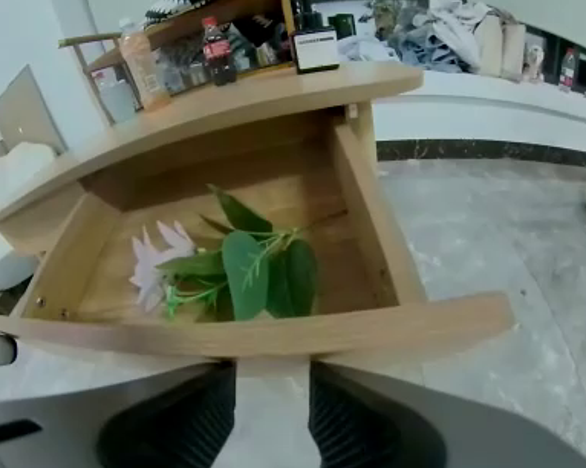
Input: The spot at pixel x=198, y=234 is how far from the camera, in cm? Number only.
Output: 24.9
Input: Compare the depth of the spot at pixel x=282, y=424 and the spot at pixel x=306, y=40; which is closer to the camera?
Output: spot at pixel x=306, y=40
Input: What's the depth of the spot at pixel x=439, y=61 in this frame, in cm? Number only.
Output: 72.4
Input: camera to the spot at pixel x=161, y=51 distance pls
(in cm) Number only.
Output: 73.1
Input: Give the 3D distance separating the spot at pixel x=306, y=40 and the spot at pixel x=198, y=234. (in cm) Number only.
Output: 32.3
Input: What's the range from the camera to the spot at pixel x=129, y=198, in cm? Number only.
Output: 33.0
Input: Find the depth of the spot at pixel x=230, y=450. (in cm) Number only.
Output: 31.5
Input: Calculate the distance from the spot at pixel x=129, y=198 to the spot at pixel x=439, y=61. (in cm) Number only.
Output: 110.9
